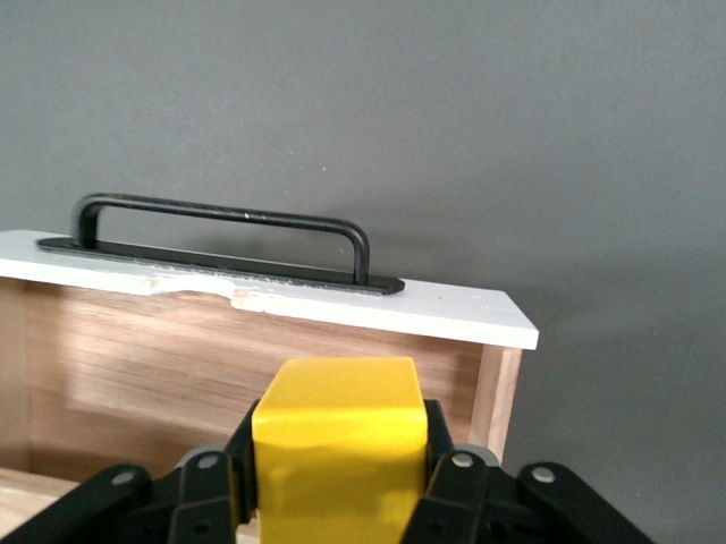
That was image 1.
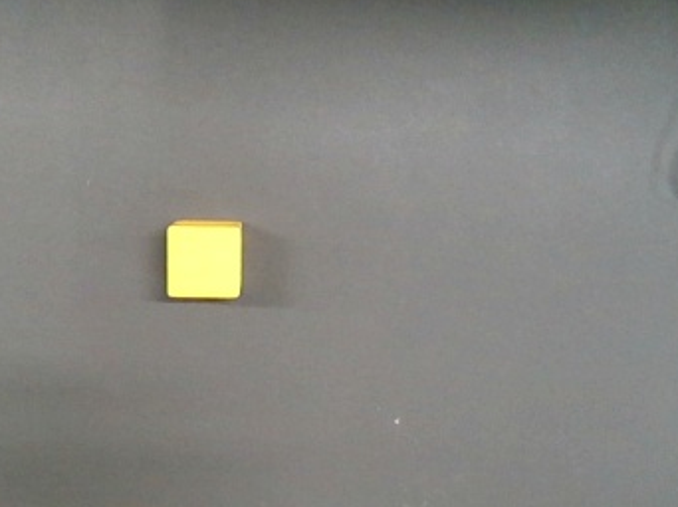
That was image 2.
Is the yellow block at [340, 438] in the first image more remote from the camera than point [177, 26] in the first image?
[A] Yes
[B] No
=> [B] No
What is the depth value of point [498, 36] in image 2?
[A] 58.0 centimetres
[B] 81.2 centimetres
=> [A] 58.0 centimetres
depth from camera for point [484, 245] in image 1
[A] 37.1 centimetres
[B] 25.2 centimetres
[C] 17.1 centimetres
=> [A] 37.1 centimetres
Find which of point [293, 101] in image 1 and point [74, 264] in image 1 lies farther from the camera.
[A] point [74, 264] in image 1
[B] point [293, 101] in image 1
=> [B] point [293, 101] in image 1
